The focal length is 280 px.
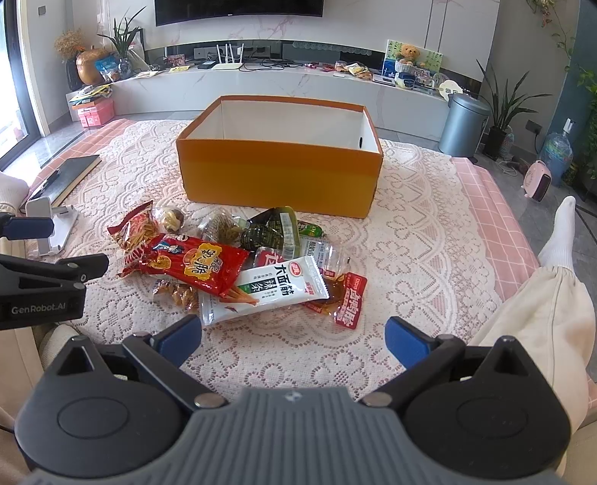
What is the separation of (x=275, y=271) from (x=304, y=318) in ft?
0.21

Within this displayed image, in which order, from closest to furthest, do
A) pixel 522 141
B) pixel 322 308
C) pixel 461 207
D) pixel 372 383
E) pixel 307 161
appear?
pixel 372 383 → pixel 322 308 → pixel 307 161 → pixel 461 207 → pixel 522 141

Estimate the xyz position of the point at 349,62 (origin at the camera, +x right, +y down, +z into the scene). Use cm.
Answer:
(34.0, -121.4, 162.3)

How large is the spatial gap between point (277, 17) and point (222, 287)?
73.52 inches

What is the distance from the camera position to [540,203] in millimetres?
1260

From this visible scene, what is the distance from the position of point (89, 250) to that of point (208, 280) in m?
0.25

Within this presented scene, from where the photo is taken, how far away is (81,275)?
153 millimetres

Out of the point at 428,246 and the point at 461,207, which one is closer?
the point at 428,246

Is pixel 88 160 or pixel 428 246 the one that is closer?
pixel 428 246

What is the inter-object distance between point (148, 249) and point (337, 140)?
0.41 metres

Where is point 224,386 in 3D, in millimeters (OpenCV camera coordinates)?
(-77, 149, 263)

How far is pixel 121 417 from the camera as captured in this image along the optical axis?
0.04 meters

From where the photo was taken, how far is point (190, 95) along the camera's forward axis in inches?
65.63

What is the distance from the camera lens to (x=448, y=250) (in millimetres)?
407

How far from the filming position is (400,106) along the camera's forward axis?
4.949ft

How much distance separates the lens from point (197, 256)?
310 millimetres

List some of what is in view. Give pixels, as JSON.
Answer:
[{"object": "lace cloth", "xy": [432, 237]}]

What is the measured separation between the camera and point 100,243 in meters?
0.38
